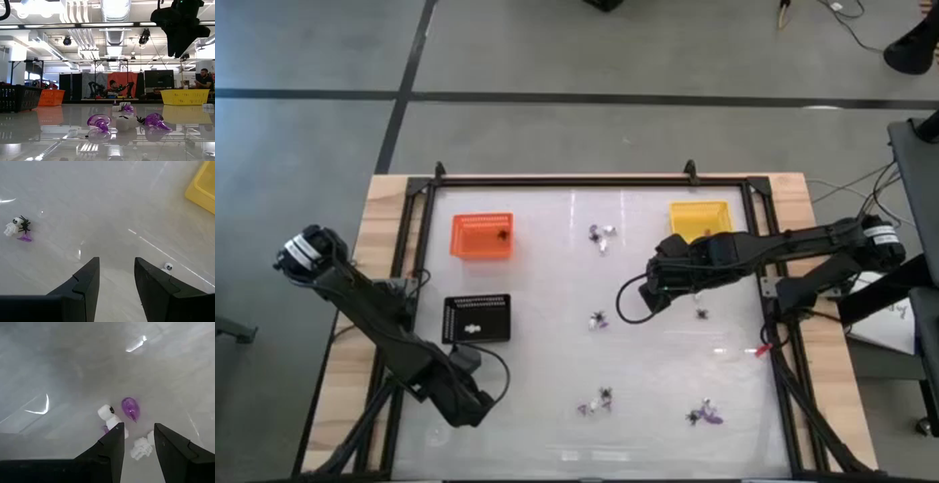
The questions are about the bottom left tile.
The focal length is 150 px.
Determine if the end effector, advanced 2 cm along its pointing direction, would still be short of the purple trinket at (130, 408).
Yes

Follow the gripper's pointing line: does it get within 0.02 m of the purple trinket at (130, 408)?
Yes

